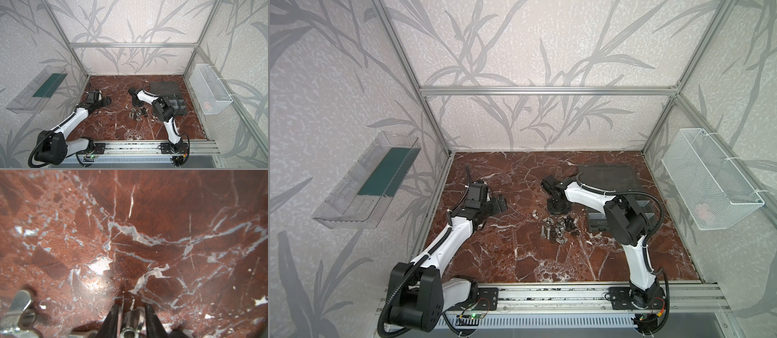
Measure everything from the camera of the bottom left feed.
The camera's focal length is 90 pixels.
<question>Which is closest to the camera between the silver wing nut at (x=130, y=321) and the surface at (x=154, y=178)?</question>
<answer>the surface at (x=154, y=178)</answer>
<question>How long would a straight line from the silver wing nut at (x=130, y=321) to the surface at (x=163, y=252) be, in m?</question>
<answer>0.065 m</answer>
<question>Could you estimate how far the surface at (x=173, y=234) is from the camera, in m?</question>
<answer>0.076 m</answer>
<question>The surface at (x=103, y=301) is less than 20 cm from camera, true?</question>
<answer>yes</answer>
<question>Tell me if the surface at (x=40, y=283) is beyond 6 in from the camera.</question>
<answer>no</answer>
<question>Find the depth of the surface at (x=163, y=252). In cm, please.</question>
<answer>8.0 cm</answer>
